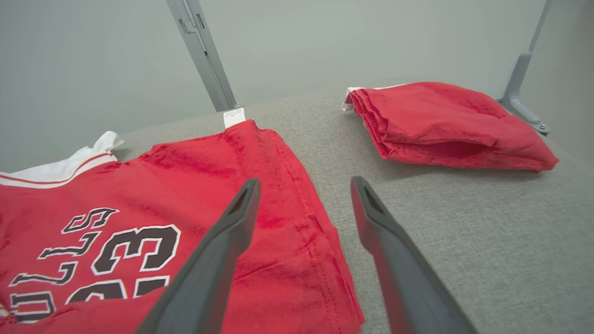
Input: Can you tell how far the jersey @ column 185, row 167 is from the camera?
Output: Approximately 273 mm.
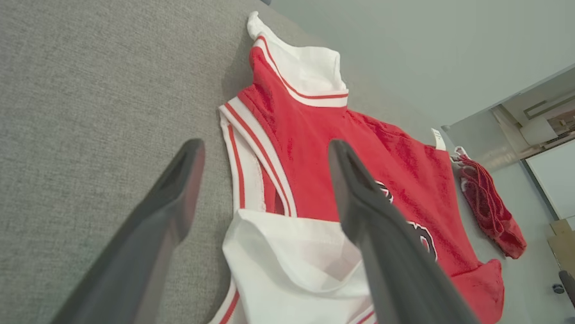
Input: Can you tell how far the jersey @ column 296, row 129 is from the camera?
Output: Approximately 264 mm.
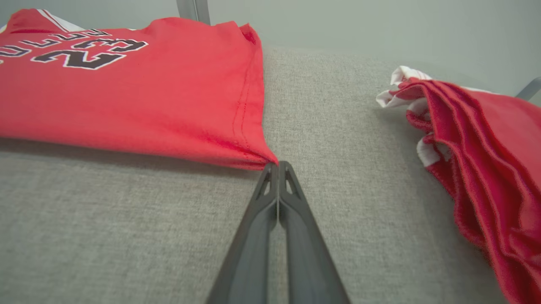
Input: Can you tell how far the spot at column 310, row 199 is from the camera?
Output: Approximately 115 mm.
